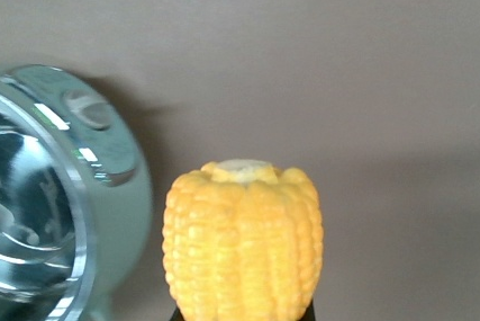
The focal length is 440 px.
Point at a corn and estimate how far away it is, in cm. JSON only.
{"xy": [243, 219], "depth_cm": 12.0}
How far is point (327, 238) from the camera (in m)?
0.44
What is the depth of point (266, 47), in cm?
40.9
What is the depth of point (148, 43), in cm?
41.4
